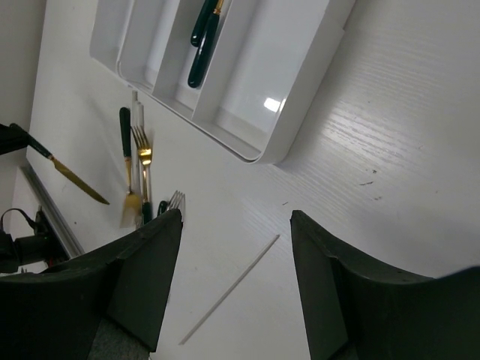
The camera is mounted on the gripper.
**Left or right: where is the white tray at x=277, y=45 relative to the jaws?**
right

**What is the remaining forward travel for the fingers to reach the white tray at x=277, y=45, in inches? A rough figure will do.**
approximately 8 in

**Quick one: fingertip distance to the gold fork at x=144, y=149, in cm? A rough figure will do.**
approximately 32 cm

